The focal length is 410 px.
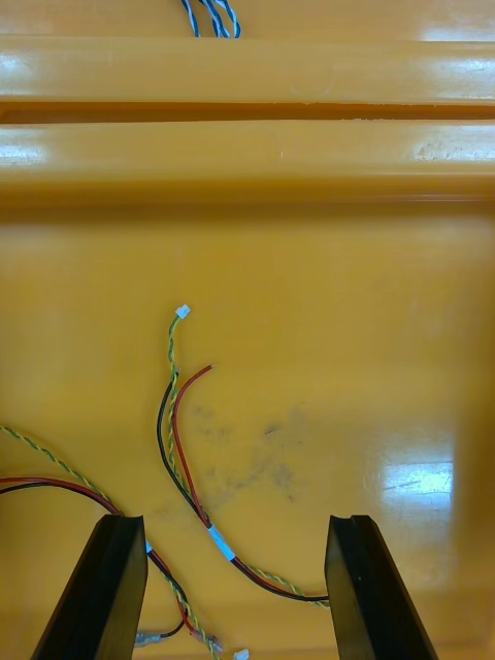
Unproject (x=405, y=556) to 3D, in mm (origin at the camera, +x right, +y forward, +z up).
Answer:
(96, 233, -131)

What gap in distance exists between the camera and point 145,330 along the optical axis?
188 mm

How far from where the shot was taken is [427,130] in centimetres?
11.0

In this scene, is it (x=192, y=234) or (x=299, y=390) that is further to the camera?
(x=299, y=390)

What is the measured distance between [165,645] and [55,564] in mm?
85

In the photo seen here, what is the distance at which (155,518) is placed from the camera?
0.711 ft

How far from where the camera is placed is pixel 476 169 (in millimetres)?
113

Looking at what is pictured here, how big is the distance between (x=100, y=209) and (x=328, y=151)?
0.344ft

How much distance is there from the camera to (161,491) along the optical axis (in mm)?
213

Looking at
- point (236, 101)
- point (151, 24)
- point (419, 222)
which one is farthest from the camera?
point (419, 222)

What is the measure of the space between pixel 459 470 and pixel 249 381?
127mm

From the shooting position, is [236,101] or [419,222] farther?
[419,222]

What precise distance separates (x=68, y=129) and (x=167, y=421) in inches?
5.40

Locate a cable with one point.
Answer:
[219,540]

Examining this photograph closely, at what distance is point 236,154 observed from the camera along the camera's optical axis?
4.31 inches

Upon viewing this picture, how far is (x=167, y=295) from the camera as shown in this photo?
185mm

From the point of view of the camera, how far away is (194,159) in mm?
109

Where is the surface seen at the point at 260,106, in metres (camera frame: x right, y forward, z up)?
(0.006, 0.107, 0.059)
